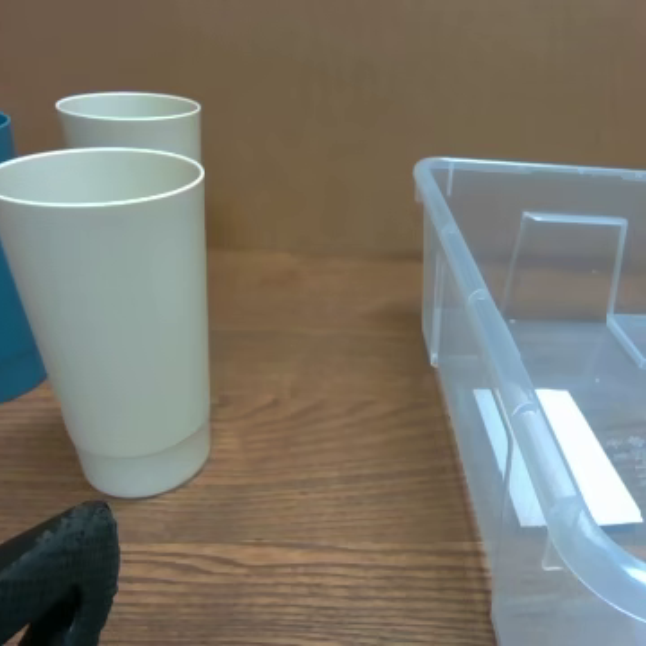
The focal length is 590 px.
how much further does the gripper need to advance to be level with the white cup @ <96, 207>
15 cm
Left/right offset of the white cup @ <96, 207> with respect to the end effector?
Left: 12 cm
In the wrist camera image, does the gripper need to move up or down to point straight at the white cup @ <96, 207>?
Up
